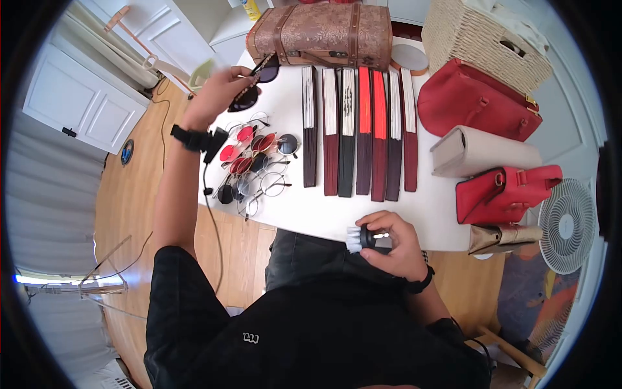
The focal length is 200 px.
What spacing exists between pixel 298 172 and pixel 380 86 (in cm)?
28.3

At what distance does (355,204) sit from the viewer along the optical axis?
15.37 inches

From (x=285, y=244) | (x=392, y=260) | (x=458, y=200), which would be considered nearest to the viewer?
(x=392, y=260)

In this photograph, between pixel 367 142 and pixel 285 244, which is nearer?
pixel 367 142

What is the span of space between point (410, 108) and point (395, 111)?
4.1cm

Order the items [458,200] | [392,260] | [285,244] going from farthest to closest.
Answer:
[285,244] > [458,200] > [392,260]

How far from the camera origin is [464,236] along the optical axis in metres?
0.33

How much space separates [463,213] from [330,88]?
0.41m

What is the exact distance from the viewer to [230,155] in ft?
1.49

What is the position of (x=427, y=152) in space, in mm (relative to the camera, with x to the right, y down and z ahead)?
(260, -87, 377)

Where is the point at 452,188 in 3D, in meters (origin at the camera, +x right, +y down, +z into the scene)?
(0.313, -0.008, 0.353)

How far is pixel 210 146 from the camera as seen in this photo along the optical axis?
12.97 inches

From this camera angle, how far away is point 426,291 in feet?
1.02

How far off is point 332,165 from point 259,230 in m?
0.91

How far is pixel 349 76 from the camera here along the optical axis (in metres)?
0.42

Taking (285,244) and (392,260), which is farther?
(285,244)

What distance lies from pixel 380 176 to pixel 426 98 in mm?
218

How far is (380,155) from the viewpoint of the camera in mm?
387

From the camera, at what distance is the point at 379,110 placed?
1.304 feet

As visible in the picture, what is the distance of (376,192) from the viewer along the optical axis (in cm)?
37.8

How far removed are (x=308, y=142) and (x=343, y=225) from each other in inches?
7.56

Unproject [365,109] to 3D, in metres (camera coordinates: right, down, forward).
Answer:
(0.127, -0.186, 0.405)
